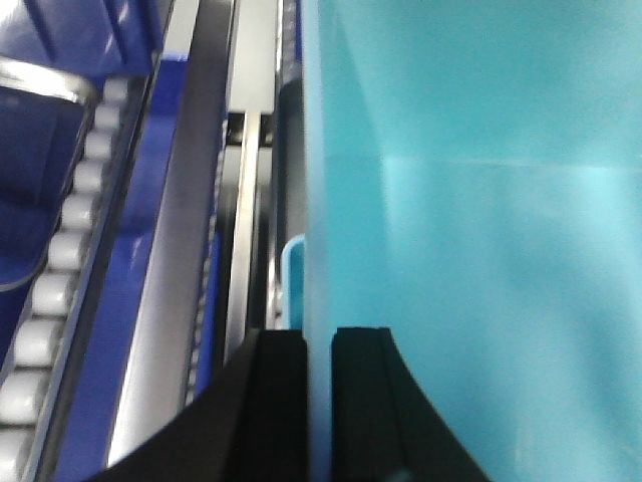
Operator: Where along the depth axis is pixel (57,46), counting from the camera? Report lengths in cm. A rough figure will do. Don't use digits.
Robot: Forty-six centimetres.
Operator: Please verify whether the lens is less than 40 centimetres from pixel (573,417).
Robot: Yep.
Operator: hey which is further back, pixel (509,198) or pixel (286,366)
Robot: Pixel (509,198).
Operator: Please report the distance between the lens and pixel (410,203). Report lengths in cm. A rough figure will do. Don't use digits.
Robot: Twenty-four centimetres.
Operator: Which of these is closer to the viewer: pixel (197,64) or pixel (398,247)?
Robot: Pixel (398,247).
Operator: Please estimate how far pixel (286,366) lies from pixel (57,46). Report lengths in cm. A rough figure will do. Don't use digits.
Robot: Forty-six centimetres.
